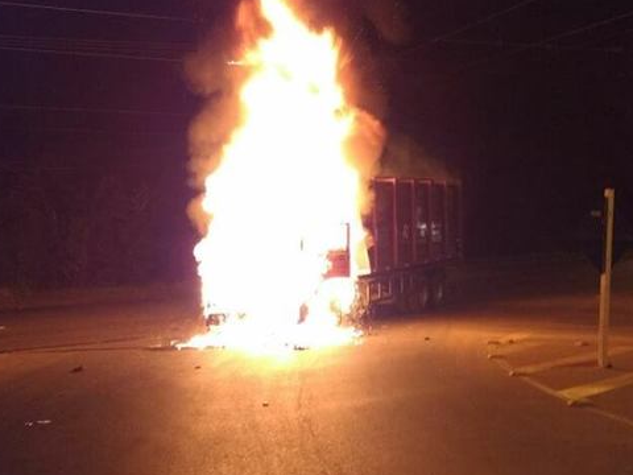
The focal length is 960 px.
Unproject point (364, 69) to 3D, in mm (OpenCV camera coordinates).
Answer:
(1292, -4478, 25983)

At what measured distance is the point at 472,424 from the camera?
1020 cm

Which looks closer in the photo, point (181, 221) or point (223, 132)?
point (223, 132)

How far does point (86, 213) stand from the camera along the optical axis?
34.1 meters

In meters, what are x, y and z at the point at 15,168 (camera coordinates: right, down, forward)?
(-10.32, -2.35, 33.42)

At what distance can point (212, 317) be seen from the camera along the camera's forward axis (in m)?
20.7

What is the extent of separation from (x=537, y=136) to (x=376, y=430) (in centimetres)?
4777

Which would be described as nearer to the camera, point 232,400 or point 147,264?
point 232,400

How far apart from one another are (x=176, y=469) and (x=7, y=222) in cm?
2586

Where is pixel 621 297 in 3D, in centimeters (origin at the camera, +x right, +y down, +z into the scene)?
(891, 175, 2778)

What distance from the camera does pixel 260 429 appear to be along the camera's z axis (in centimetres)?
1008

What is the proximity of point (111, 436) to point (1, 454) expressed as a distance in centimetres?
117

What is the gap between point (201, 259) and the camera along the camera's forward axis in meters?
21.7

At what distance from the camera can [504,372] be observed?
13902 millimetres

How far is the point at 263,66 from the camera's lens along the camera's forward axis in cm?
2245

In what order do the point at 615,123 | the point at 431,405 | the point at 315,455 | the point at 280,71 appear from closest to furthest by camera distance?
the point at 315,455, the point at 431,405, the point at 280,71, the point at 615,123

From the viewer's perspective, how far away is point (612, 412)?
10784mm

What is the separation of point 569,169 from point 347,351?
4479 cm

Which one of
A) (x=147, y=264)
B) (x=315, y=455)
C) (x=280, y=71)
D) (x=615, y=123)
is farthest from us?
(x=615, y=123)

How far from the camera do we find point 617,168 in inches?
2370

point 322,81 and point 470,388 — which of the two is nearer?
point 470,388

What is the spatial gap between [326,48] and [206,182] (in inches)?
167

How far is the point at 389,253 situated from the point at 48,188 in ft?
51.0
